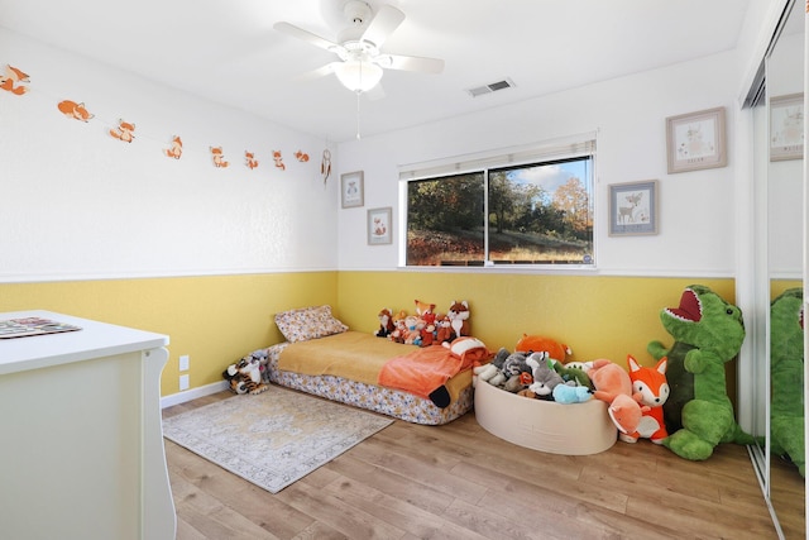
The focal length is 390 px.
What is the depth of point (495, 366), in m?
2.814
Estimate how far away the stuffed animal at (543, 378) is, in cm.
243.9
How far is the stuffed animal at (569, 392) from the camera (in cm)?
226.0
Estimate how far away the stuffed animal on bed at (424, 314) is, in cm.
359.8
